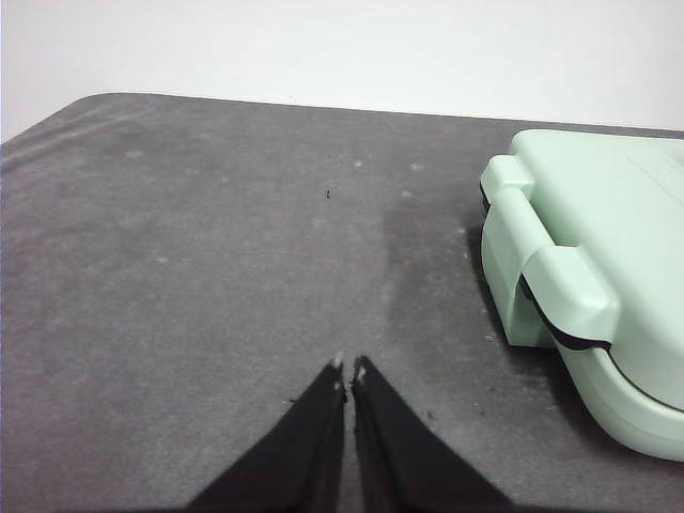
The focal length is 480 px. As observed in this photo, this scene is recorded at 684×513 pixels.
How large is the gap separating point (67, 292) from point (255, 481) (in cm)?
29.5

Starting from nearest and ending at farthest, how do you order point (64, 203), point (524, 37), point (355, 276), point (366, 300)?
point (366, 300)
point (355, 276)
point (64, 203)
point (524, 37)

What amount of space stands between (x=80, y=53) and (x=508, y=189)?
23.75 inches

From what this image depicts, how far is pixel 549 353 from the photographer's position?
296mm

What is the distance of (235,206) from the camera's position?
0.425m

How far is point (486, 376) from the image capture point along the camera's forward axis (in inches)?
10.89

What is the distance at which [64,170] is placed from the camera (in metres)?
0.463

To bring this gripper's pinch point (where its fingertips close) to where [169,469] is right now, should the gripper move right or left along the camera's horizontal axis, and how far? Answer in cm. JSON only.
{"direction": "left", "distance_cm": 8.2}

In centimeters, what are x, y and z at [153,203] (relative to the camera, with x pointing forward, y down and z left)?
(41.9, -4.6, 16.9)

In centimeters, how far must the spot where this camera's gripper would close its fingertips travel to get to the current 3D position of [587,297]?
14.1

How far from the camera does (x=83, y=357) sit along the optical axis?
0.884ft

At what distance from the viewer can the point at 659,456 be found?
223 mm

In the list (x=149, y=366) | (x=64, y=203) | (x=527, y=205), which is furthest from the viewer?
(x=64, y=203)

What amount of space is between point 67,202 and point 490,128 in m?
0.497

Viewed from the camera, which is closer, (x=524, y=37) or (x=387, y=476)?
(x=387, y=476)

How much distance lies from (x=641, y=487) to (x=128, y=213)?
39.2 cm

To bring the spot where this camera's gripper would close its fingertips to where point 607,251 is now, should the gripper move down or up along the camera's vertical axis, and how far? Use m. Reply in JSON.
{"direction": "up", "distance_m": 0.032}

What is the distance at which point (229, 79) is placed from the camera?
2.178ft

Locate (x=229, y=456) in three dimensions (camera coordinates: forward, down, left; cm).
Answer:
(22.5, 9.2, 5.6)

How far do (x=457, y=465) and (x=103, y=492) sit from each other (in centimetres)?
19.2

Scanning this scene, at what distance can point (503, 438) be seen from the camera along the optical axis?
0.798 ft

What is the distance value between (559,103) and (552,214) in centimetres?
48.4

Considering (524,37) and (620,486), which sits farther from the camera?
(524,37)

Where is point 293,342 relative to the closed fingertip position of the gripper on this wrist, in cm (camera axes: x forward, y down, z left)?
(16.7, 2.2, 3.5)

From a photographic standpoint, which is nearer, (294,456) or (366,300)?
(294,456)

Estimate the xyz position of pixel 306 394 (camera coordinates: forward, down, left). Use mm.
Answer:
(100, 28, 9)

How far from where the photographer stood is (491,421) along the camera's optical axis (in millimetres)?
252
